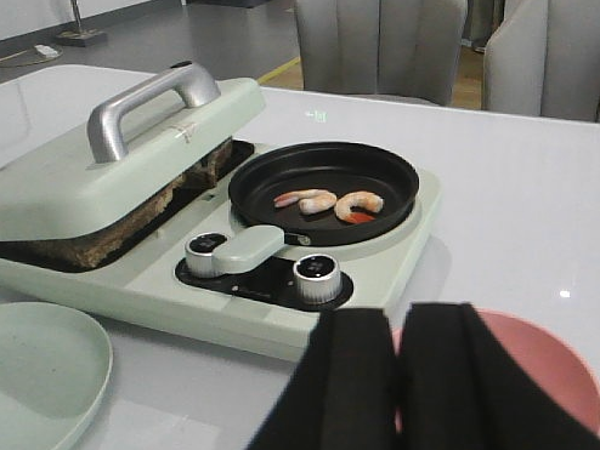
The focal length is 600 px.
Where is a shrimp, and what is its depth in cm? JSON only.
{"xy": [366, 200], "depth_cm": 51.6}
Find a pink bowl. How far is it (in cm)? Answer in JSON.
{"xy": [552, 364], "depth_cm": 35.5}
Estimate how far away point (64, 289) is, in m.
0.438
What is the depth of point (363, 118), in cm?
87.2
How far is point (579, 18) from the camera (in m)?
1.240
